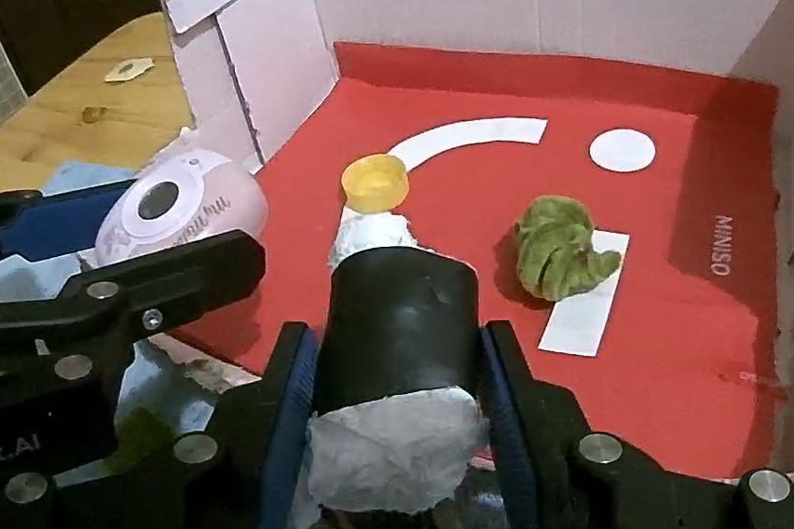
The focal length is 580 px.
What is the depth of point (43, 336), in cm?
9.5
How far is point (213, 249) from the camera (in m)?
0.136
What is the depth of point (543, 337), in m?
0.194
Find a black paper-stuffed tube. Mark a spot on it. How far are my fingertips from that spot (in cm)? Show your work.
Where the fingertips would meet: at (397, 350), depth ≈ 12.9 cm
Black paper-stuffed tube: at (397, 344), depth ≈ 10.6 cm
Forward = object depth − fingertip depth = 10.6 − 12.9 = -2.3 cm
Right of the fingertips ≈ 0.0 cm
Down from the fingertips ≈ -0.8 cm
Distance = √(forward² + right² + down²) = √((-2.3)² + 0.0² + (-0.8)²) = 2.4 cm
